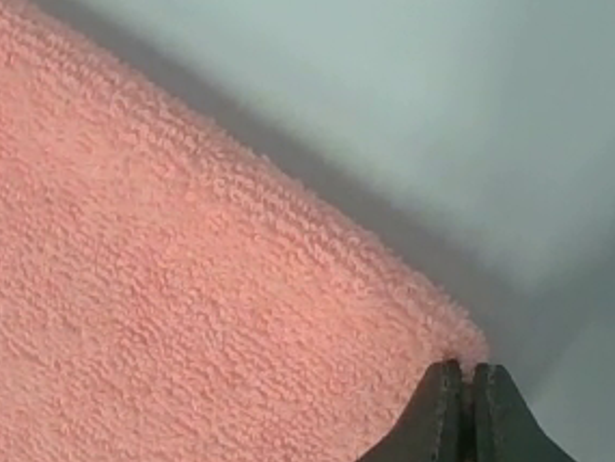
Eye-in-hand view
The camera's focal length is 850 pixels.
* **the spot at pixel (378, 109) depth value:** 5.4 in
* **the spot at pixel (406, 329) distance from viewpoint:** 5.2 in
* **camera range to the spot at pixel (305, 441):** 5.3 in
